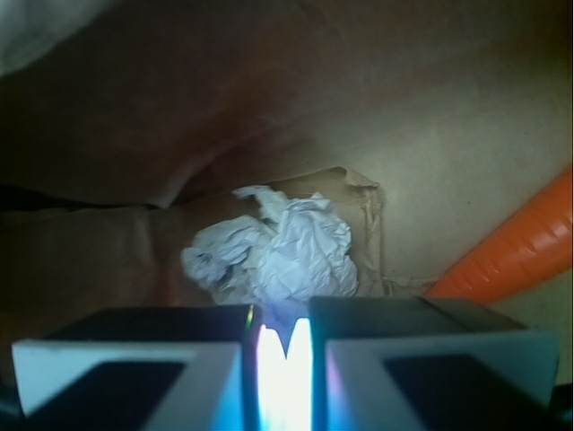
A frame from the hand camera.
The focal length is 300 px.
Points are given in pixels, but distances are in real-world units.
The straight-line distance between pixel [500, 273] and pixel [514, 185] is 1.4 inches.
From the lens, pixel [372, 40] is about 3.9 inches away.
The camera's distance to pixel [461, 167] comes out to 4.4 inches.
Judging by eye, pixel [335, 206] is 4.8 inches from the camera.
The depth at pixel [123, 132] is 3.6 inches.
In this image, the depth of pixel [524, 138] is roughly 4.1 inches.
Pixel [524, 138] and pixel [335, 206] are 3.0 inches apart.
